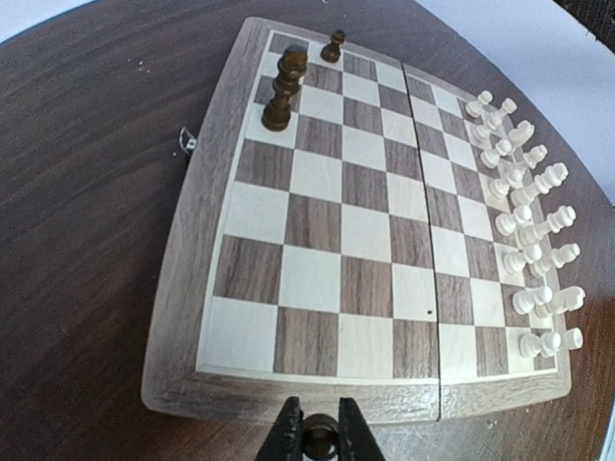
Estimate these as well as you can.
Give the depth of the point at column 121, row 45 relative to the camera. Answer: The point at column 121, row 45 sits about 8.7 in away.
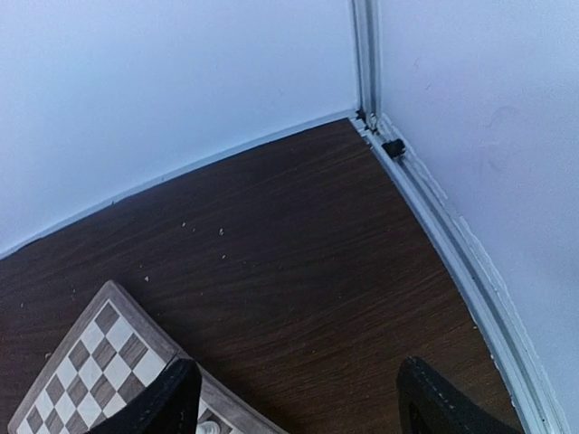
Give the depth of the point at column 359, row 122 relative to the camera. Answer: The point at column 359, row 122 sits about 18.3 in away.
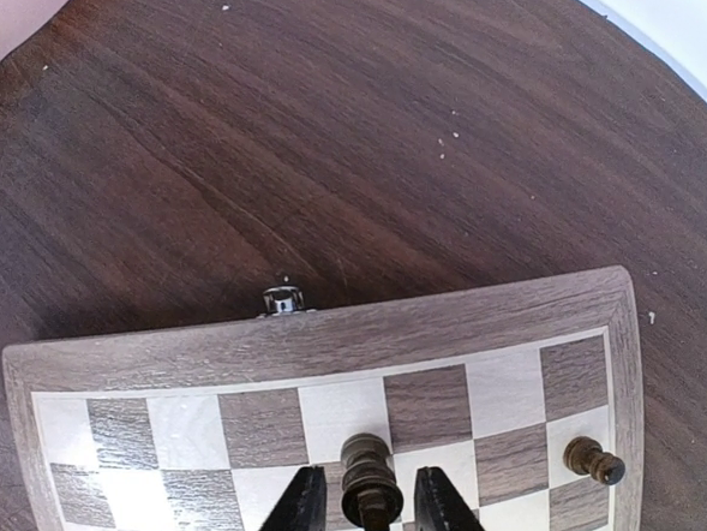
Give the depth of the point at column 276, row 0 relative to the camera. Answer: The point at column 276, row 0 sits about 7.4 in away.
